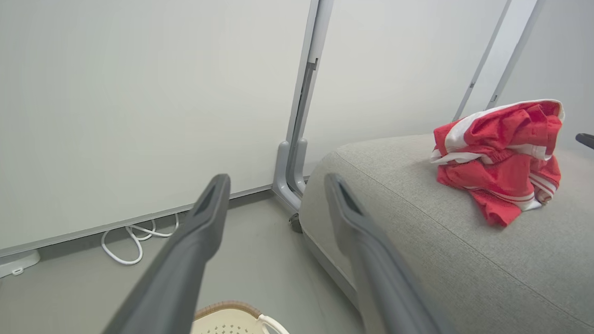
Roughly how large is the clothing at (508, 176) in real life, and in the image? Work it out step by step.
Real size ≈ 16.8 cm
Edge pixels: (489, 109), (519, 214)
Size in the image = sqrt((519 - 489)^2 + (214 - 109)^2) = 109 px
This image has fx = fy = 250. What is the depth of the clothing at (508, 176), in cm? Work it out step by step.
Depth = focal length * real size / size in the image = 250 * 16.8 / 109 = 38.5 cm
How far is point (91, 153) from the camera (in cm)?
52.2
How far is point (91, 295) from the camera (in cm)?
52.9
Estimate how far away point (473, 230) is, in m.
0.37
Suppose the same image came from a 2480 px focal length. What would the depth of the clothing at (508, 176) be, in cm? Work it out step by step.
Depth = focal length * real size / size in the image = 2480 * 16.8 / 109 = 382.2 cm
